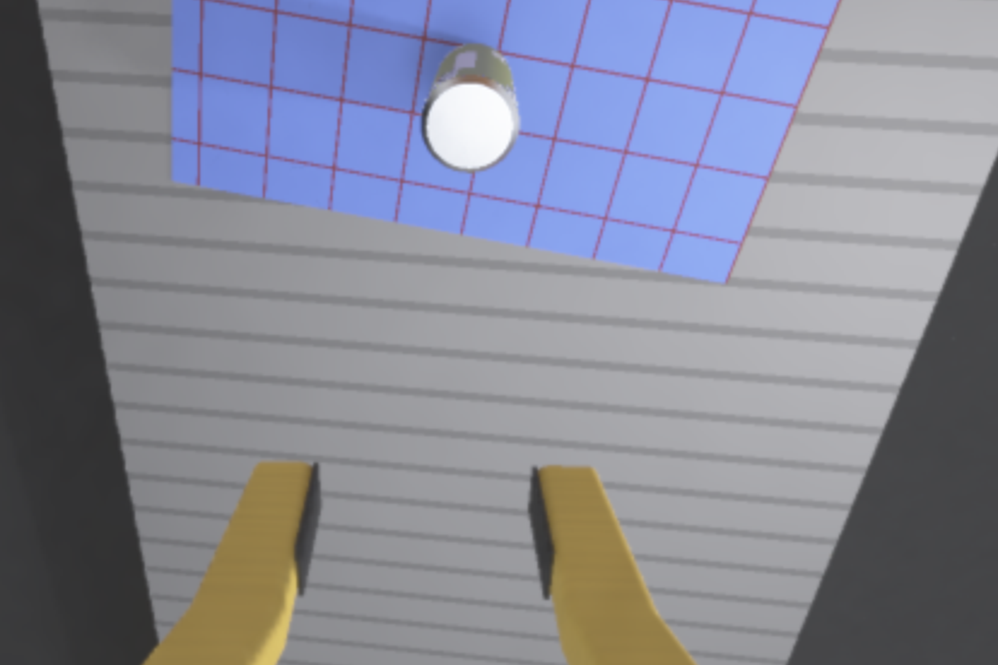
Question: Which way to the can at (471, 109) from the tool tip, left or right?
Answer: right

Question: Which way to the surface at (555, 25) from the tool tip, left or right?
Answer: right

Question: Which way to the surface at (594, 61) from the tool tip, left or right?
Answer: right

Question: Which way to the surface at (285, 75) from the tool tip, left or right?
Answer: left

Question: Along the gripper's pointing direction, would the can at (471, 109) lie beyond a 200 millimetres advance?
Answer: Yes.

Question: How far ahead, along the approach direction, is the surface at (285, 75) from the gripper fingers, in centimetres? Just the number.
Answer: 42.2

